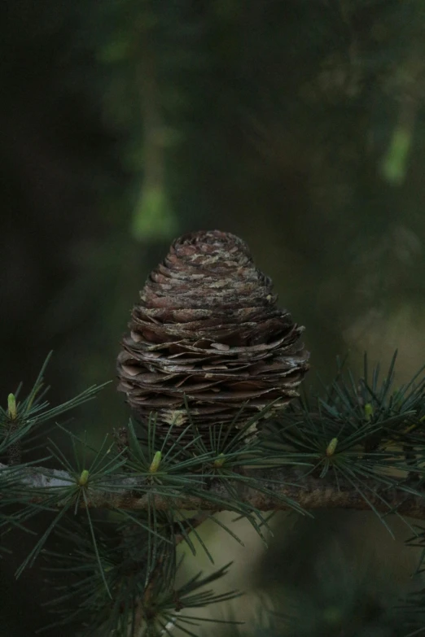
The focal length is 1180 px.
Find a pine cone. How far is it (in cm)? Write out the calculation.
Pixel: (208, 339)
Edges: (192, 435), (221, 232)
Apparent span = √((221 − 192)² + (435 − 232)²) = 205 px
True span ≈ 7.3 cm
Depth = focal length × true span / apparent span = 1180 × 7.3 / 205 = 42.0 cm
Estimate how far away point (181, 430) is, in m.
0.420
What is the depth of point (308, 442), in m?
0.438
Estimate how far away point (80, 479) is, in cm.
38.0
